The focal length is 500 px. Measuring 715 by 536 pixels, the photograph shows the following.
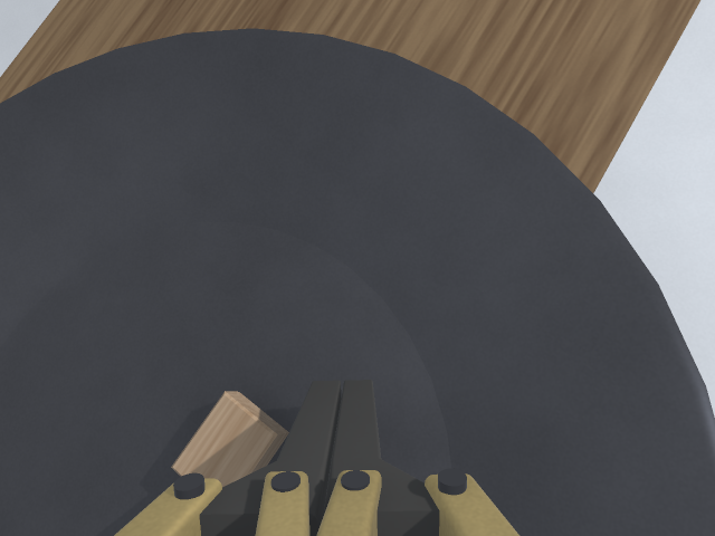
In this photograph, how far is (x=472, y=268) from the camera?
0.12 metres

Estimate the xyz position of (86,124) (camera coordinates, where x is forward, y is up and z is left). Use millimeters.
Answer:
(159, 45, 85)

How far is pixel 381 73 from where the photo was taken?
135 millimetres

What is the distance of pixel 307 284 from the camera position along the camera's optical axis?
0.466ft

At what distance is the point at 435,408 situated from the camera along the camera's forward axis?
12.5 cm

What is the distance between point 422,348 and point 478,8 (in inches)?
4.35

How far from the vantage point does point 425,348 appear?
0.13 m

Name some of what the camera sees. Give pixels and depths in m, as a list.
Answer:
- block [231,441]: 0.125 m
- plate [276,280]: 0.144 m

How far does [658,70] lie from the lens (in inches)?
5.47

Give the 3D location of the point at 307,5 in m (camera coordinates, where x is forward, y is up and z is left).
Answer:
(0.173, 0.091, 0.017)

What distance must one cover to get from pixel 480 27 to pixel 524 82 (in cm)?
2.5

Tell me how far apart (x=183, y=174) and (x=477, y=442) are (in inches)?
4.53

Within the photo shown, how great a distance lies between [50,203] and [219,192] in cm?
5.6

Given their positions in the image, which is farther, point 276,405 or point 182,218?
point 182,218

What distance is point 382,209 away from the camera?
13.7 cm

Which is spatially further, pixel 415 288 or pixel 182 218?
pixel 182 218

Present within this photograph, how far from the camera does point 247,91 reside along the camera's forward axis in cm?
14.9
